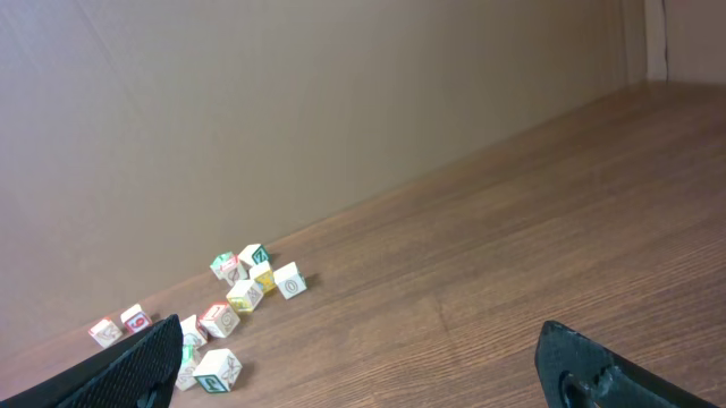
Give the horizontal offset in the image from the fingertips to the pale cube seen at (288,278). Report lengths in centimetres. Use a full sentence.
Lining my fingers up with the pale cube seen at (288,278) takes a sideways move of 9.1 cm left.
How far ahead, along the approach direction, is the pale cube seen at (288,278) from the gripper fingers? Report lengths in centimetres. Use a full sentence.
Along the tool axis, the pale cube seen at (288,278) sits beyond the tool tip by 30.8 cm.
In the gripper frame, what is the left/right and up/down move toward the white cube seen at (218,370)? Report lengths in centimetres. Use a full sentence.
The sideways and vertical offset from the gripper's axis to the white cube seen at (218,370) is 13.9 cm left and 22.6 cm down.
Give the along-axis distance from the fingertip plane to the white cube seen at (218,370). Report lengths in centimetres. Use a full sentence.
Ignoring sideways offset, the white cube seen at (218,370) is ahead of the fingertips along the gripper's axis by 18.4 cm.
